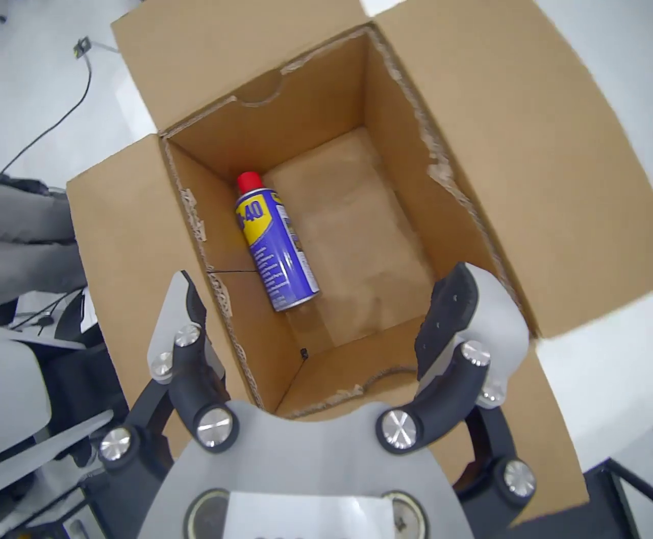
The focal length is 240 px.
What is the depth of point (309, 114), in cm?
29.3
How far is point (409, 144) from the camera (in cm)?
24.2
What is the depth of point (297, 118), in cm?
29.1
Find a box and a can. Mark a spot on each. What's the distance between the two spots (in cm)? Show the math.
Box: pixel (459, 128), depth ≈ 18.7 cm
Can: pixel (275, 250), depth ≈ 30.9 cm
Gap in the image plane ≈ 19.4 cm
Depth gap = 30.9 − 18.7 = 12.2 cm
Total distance = √(gap in the image plane² + depth gap²) = √(19.4² + 12.2²) = 22.9 cm
